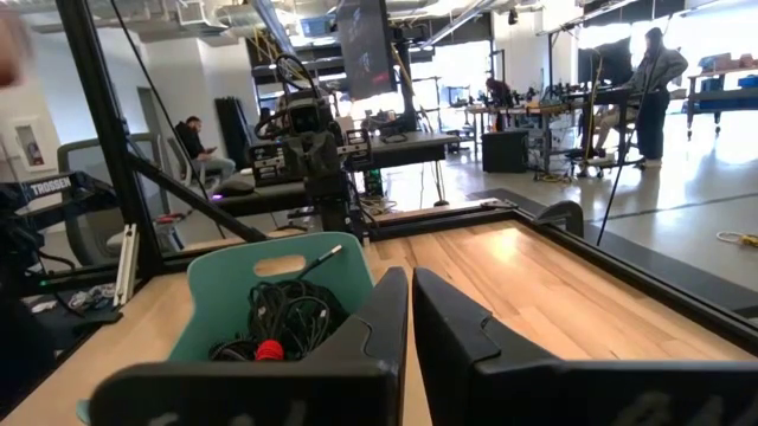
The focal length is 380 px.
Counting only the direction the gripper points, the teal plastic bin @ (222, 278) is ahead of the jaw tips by 25.4 centimetres.
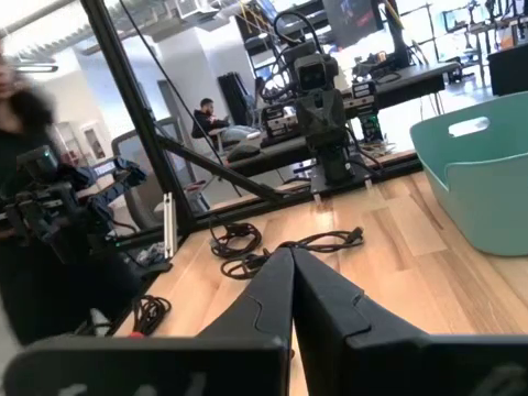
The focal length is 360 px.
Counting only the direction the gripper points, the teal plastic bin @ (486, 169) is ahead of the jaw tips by 23.2 centimetres.
